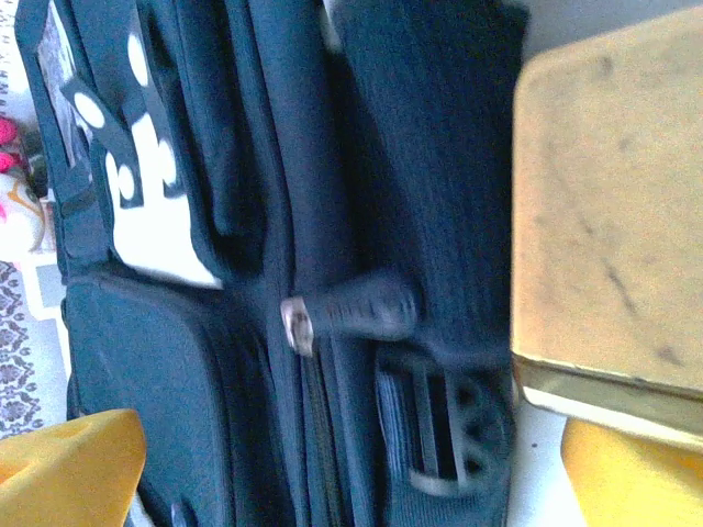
(1) Estimate the distance from the camera to the surface at (357, 373). Answer in cm.
Solution: 10.5 cm.
(2) Estimate the distance from the camera to the surface at (218, 193). Answer in cm.
Solution: 11.7 cm.
(3) Estimate the distance from the camera to the surface at (41, 179). Answer in cm.
Solution: 57.1 cm.
(4) Estimate the distance from the camera to the surface at (426, 219). Answer in cm.
Solution: 8.9 cm.
(5) Estimate the distance from the camera to the surface at (314, 113). Answer in cm.
Solution: 9.9 cm.
(6) Estimate the distance from the camera to the surface at (683, 423). Answer in cm.
Solution: 6.4 cm.
